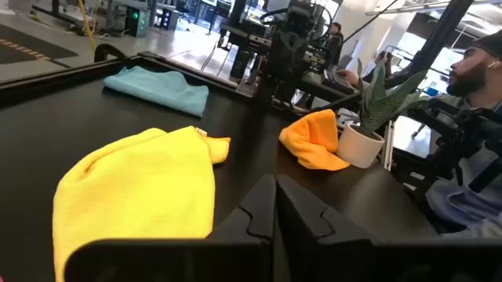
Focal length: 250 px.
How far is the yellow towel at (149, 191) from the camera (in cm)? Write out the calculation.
Physical size ≈ 18.3 cm
Opposite edges: (53, 221), (212, 172)
Apparent size = √((212 - 53)² + (221 - 172)²) = 166 px
Distance from the camera = focal length · physical size / apparent size = 250 · 18.3 / 166 = 27.6 cm
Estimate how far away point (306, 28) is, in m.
0.549
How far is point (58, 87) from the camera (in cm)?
44.6
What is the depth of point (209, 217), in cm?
29.2
